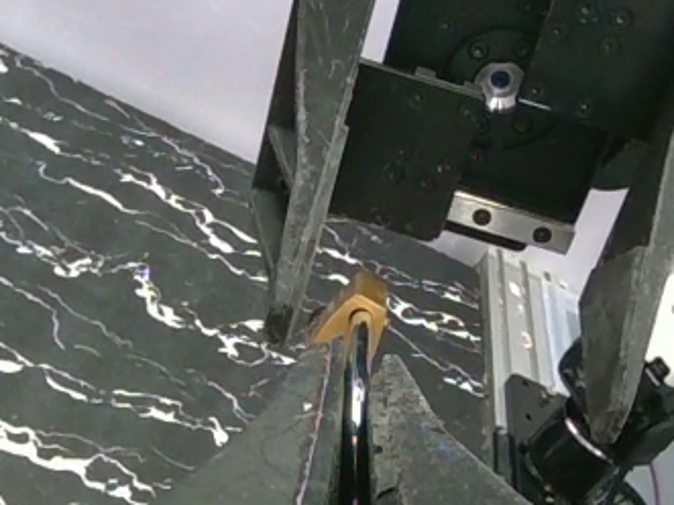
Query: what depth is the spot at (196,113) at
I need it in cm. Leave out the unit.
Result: 83.4
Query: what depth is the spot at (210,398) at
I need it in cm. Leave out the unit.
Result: 58.5
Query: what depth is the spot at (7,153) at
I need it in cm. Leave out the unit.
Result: 68.1
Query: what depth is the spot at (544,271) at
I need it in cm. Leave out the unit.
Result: 91.8
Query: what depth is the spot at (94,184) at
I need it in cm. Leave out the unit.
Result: 70.1
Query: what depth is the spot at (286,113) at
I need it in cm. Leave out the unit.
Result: 25.4
